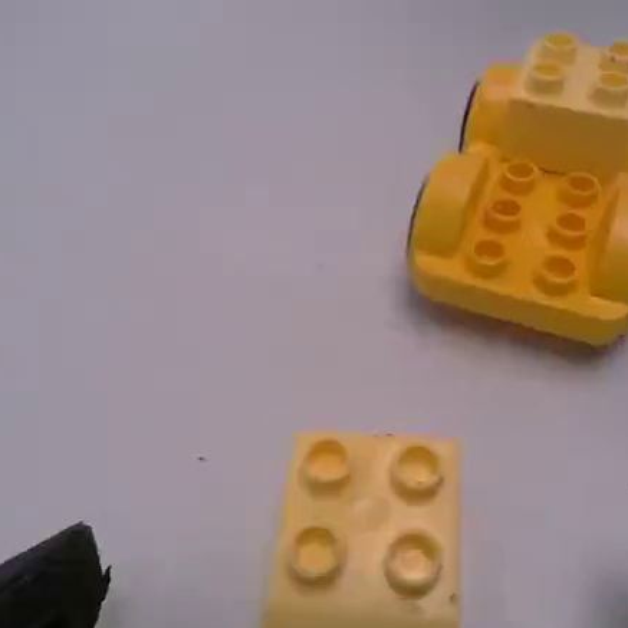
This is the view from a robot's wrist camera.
The displacement from the fingertips to the pale yellow block @ (575, 108) in the end-effector frame is 50 millimeters to the right, 66 millimeters up and 81 millimeters forward.
